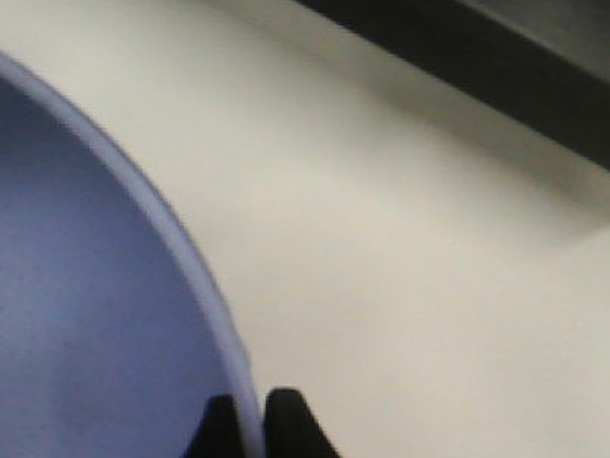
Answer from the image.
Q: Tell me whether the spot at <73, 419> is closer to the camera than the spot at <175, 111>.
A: Yes
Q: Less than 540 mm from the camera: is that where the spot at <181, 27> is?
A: Yes
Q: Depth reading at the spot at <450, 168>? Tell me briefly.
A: That's 326 mm.
